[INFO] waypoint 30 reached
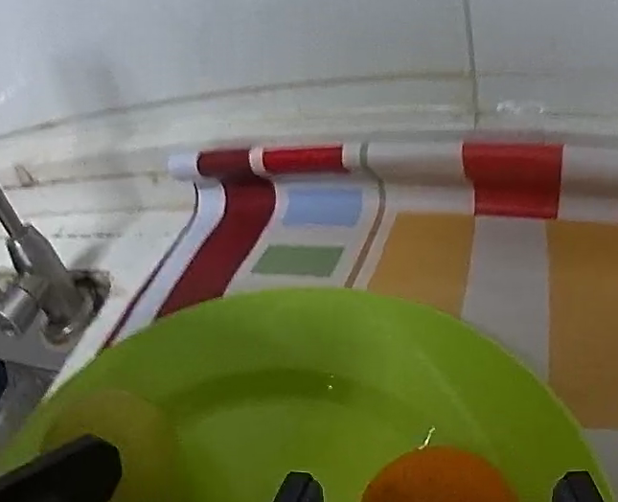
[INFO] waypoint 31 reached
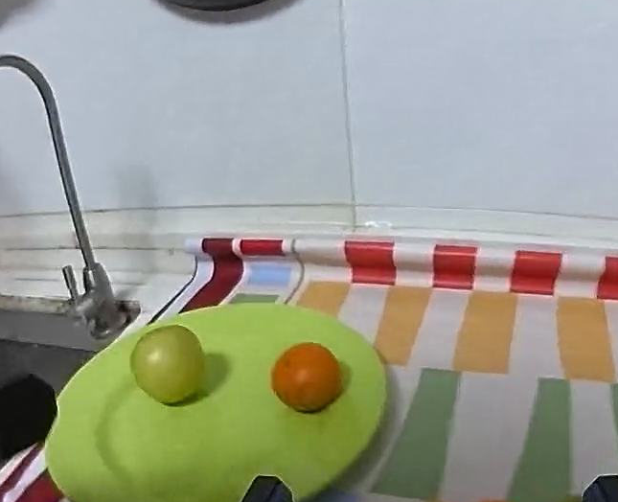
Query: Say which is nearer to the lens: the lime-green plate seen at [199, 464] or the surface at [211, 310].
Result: the lime-green plate seen at [199, 464]
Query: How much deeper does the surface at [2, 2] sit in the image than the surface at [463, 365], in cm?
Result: 15 cm
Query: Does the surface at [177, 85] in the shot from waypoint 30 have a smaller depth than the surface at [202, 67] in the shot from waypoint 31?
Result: yes
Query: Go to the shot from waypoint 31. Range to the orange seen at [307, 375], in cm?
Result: 34 cm
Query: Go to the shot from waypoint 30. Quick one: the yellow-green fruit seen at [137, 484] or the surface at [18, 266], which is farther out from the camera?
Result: the surface at [18, 266]
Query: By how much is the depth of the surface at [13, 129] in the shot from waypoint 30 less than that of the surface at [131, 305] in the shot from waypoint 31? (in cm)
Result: 16 cm
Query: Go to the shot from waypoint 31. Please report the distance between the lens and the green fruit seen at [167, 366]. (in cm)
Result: 36 cm
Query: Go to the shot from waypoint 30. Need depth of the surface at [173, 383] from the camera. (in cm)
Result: 22 cm
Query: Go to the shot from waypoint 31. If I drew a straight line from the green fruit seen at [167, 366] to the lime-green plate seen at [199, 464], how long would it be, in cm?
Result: 7 cm
